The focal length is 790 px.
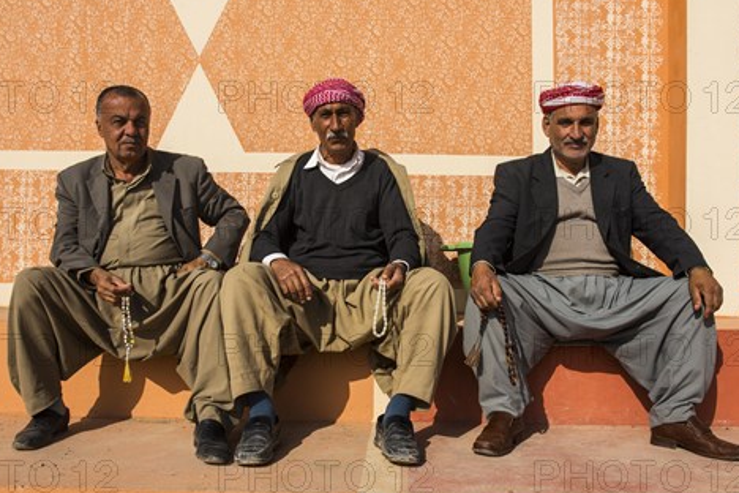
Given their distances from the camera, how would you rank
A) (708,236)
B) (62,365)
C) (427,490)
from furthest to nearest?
(708,236) → (62,365) → (427,490)

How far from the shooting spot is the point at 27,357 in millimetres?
3077

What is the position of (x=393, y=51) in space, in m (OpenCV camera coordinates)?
(0.14, -1.10, 4.53)

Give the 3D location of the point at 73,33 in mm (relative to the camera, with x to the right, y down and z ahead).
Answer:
(-1695, -1215, 4591)

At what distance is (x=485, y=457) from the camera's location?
2891 millimetres

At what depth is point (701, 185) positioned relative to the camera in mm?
4358

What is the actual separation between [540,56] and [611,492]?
272cm

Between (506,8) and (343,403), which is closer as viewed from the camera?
(343,403)

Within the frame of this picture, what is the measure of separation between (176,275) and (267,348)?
572 millimetres

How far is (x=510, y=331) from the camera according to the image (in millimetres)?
3139

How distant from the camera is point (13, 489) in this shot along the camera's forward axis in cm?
257

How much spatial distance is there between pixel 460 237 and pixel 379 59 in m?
1.11

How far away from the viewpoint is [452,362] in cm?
333

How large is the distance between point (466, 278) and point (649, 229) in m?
0.96

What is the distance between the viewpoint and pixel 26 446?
297 centimetres

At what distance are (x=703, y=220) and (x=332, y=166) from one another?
7.16ft

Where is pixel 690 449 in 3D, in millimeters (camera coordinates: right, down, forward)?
(1202, 759, 2949)

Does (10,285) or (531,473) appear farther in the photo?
(10,285)

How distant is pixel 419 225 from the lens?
11.2 feet

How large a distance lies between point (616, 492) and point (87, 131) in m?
3.48

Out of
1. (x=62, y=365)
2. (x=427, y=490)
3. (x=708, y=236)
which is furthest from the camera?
(x=708, y=236)

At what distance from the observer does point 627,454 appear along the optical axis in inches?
115
